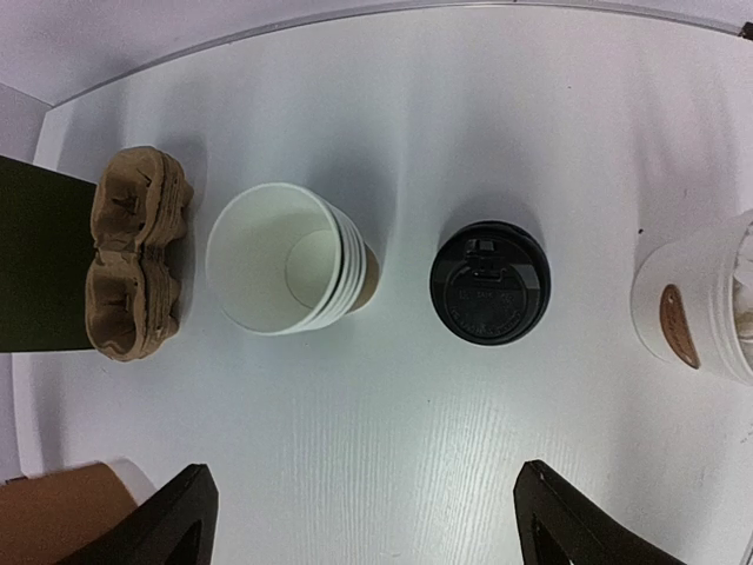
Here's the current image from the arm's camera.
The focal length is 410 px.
The round black domed plastic lid at (490, 283) appears at a camera distance of 27.7cm.
The span of the round black domed plastic lid at (490, 283) from edge to edge is 8.7cm.
distance from the brown logo at (673, 318) to the round black domed plastic lid at (490, 283) is roughly 13.1cm
